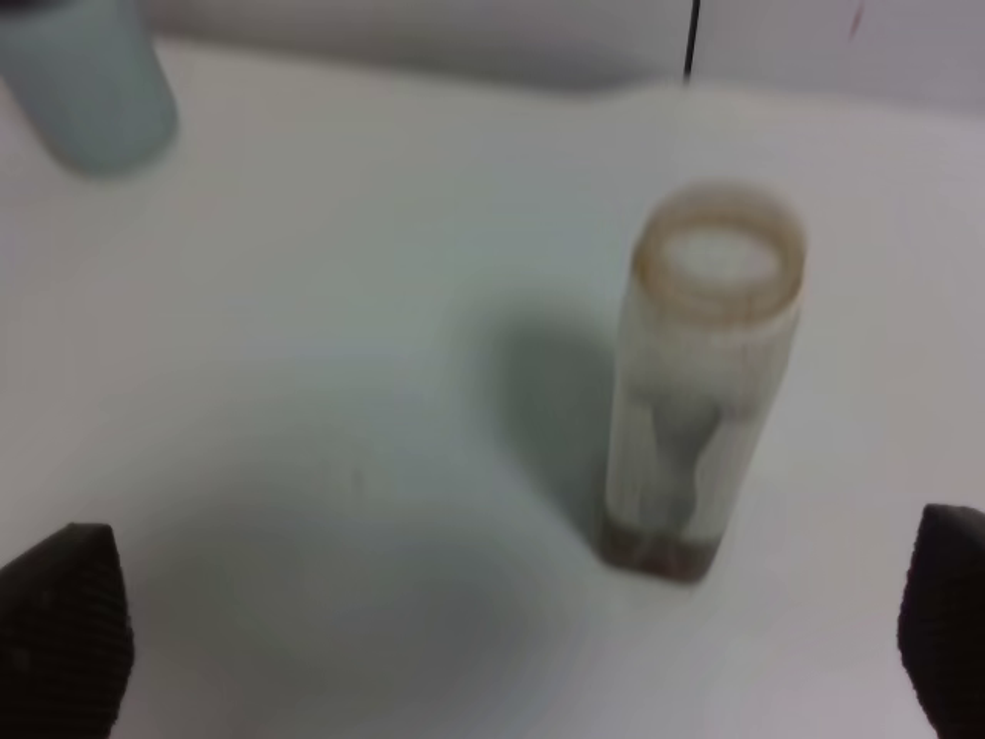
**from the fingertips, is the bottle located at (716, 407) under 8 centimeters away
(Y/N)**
N

